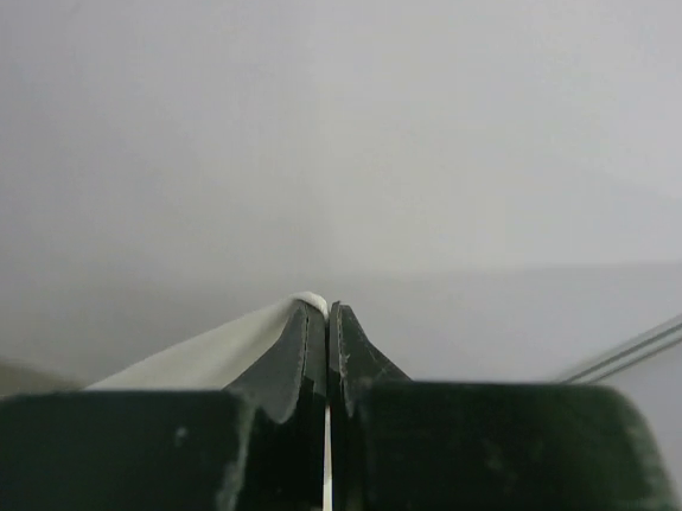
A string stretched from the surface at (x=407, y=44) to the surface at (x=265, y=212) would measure 9 inches.
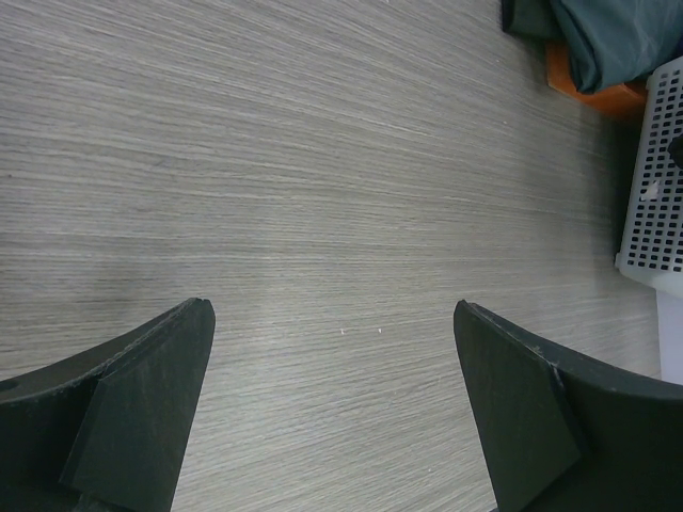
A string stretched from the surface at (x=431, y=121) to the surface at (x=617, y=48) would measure 9 inches.
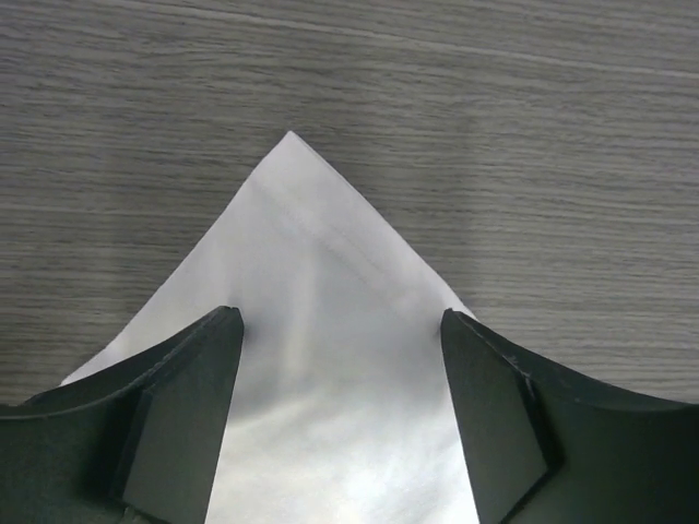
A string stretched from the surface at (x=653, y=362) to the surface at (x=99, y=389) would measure 8 inches.
